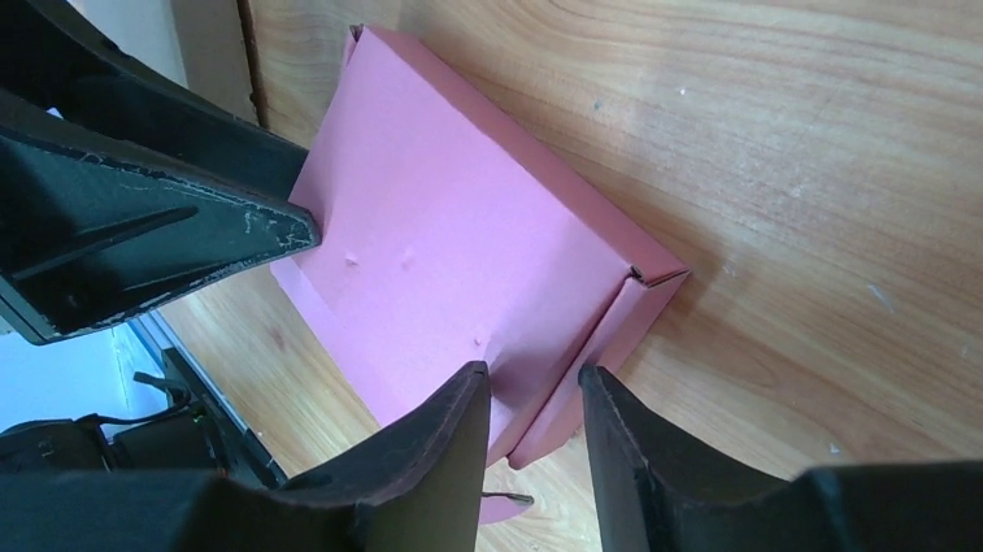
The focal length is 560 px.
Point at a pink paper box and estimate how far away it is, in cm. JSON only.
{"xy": [479, 263], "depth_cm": 15.1}
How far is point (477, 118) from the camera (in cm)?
15.5
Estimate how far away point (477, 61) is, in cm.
17.6
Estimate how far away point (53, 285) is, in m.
0.165
